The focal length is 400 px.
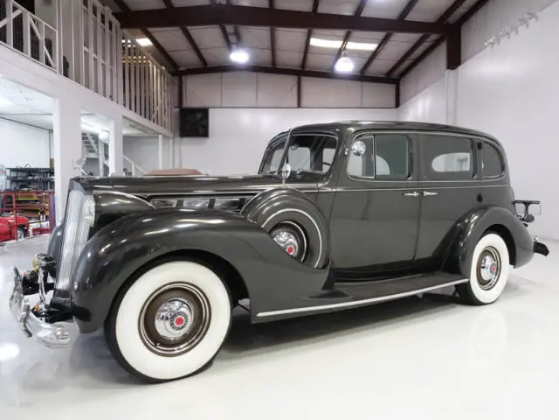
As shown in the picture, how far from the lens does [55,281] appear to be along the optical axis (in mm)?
2510

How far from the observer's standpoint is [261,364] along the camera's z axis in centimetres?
234

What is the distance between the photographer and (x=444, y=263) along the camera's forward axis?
338 centimetres

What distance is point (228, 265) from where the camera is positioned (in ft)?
7.64

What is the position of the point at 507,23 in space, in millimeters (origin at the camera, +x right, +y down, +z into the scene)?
(4853, -3977, 8516)

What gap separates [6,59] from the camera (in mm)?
6246

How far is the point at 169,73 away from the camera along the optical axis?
52.7 ft

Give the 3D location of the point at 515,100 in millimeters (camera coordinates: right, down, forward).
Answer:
(4813, -2233, 8133)

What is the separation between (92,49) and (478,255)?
954 centimetres

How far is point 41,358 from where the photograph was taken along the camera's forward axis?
7.97ft

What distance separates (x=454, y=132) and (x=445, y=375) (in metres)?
2.10

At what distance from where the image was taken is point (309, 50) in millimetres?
13578

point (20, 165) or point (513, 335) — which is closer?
point (513, 335)

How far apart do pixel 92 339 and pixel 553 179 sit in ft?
25.0

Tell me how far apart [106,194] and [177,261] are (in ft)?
1.97

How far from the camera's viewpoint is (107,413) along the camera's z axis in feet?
5.97

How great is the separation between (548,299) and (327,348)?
2424 mm

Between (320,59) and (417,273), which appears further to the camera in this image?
(320,59)

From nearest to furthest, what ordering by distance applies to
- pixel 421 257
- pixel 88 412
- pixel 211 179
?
pixel 88 412 → pixel 211 179 → pixel 421 257

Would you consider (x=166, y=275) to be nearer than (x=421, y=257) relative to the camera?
Yes

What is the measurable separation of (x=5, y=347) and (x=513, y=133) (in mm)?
9069

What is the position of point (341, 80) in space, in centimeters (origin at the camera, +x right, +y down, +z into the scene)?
(250, -519, 1598)

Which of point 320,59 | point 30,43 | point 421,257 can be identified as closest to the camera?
point 421,257
